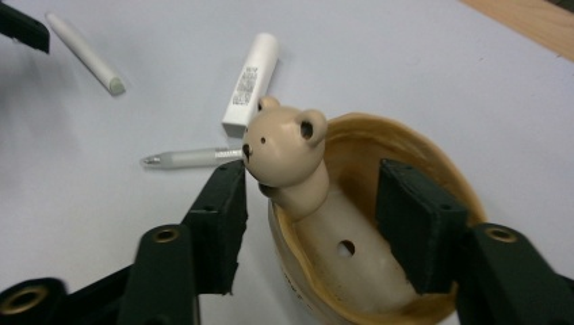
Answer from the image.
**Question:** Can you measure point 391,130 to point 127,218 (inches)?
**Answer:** It comes to 6.5 in.

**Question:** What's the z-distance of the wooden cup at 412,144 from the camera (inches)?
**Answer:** Depth: 4.5 in.

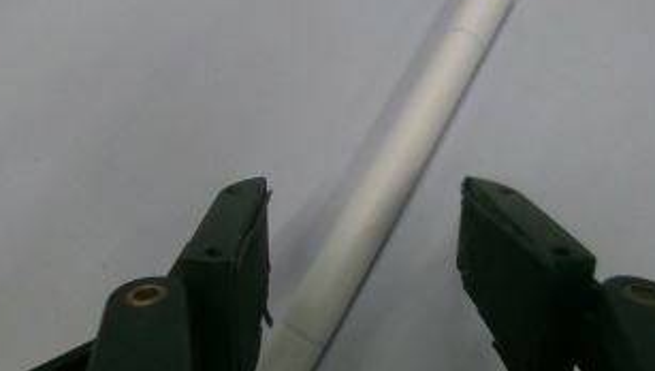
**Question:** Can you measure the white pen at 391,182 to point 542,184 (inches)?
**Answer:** It comes to 1.7 in.

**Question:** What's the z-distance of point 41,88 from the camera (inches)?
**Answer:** Depth: 5.6 in.

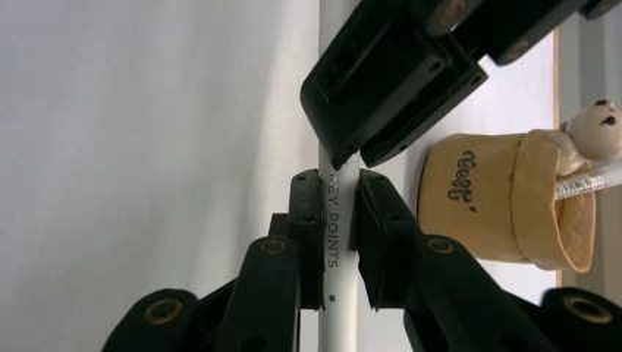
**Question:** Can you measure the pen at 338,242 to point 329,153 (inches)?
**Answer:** It comes to 1.0 in.

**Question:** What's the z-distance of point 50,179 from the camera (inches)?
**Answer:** Depth: 3.9 in.

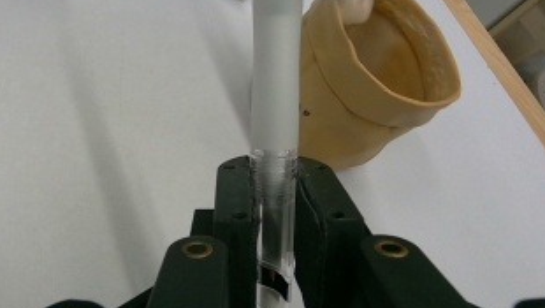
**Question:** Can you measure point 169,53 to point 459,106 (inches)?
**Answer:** It comes to 9.3 in.

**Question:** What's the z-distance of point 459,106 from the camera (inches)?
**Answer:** Depth: 12.8 in.

